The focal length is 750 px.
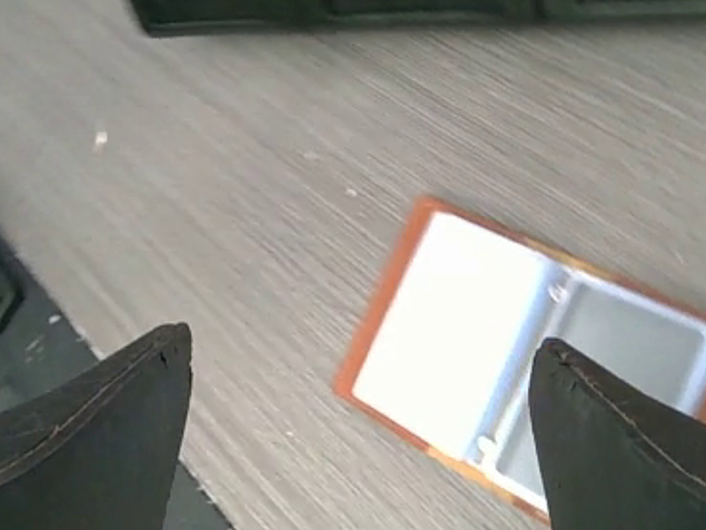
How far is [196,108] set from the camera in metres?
0.44

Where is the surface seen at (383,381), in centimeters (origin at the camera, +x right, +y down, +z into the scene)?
(1.4, 5.3, 34.2)

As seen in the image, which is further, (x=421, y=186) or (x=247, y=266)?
(x=247, y=266)

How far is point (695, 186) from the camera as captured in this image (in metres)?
0.29

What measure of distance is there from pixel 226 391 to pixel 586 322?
0.636 ft

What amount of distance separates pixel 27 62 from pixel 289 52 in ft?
0.77

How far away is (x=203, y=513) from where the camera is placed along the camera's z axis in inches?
15.50

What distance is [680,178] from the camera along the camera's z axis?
0.30m

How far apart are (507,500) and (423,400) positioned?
54 mm

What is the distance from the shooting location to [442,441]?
12.71 inches

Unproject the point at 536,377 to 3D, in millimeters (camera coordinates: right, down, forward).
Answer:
(35, 21, 141)

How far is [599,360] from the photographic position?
294 mm

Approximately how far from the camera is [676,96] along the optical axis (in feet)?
1.00

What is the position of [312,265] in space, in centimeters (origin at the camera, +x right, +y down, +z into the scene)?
(-2.0, 0.0, 38.3)

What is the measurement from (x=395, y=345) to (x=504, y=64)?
0.459 ft

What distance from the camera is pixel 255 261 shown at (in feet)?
1.32

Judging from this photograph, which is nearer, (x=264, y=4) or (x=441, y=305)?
(x=441, y=305)

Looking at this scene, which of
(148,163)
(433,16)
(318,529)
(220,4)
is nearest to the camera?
(433,16)

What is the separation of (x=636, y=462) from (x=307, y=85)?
342 mm

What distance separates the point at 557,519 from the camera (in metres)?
0.13

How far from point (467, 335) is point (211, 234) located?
0.553ft

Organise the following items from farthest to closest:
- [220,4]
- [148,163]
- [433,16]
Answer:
[148,163], [220,4], [433,16]

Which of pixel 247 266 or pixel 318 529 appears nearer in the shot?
pixel 318 529
